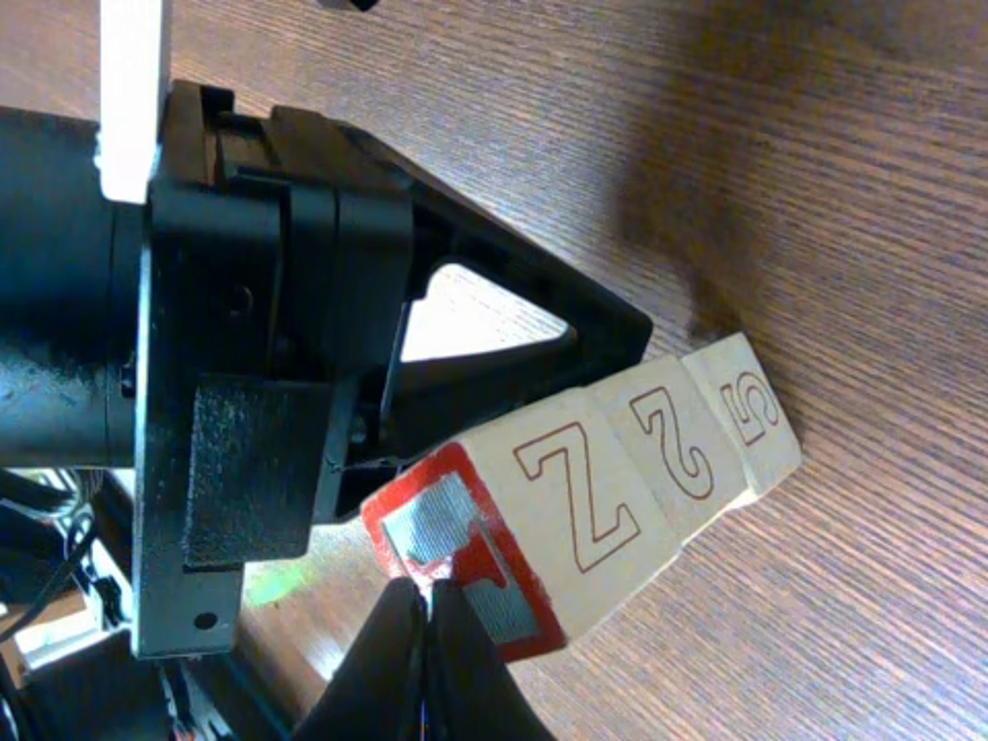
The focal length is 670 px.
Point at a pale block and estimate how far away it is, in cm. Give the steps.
Location: (667, 431)
Edges: (630, 369), (721, 514)
Apparent span = √((721 − 630)² + (514 − 369)²) = 171 px
Actual span ≈ 3.1 cm
Depth = focal length × actual span ÷ apparent span = 670 × 3.1 ÷ 171 = 12.1 cm
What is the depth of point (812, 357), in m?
0.140
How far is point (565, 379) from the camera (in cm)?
13.9
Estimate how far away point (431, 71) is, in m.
0.197
